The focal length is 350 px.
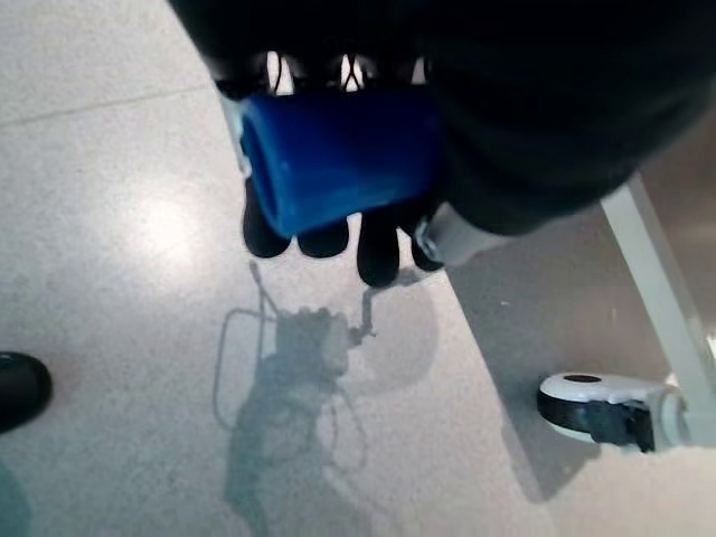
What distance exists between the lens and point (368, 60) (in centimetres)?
9.7

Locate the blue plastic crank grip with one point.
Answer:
(337, 157)

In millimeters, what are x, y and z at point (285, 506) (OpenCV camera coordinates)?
(-82, 231, 372)

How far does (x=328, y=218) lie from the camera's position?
10.9cm

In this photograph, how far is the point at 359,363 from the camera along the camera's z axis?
0.422 meters

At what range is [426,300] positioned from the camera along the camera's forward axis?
46.4cm

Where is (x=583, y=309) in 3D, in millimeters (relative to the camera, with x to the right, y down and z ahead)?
(349, 32, 552)

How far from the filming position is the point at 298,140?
0.096 metres

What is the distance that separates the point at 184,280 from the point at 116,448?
0.166m

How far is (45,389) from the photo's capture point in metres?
0.302

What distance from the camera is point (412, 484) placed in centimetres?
42.5

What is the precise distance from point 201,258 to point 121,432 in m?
0.179

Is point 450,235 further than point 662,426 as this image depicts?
No

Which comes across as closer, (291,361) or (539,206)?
(539,206)

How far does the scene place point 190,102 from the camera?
1.278ft

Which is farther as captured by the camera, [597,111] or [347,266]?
[347,266]

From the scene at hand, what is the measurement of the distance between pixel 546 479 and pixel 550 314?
23.4 cm

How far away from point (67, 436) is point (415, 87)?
394 millimetres
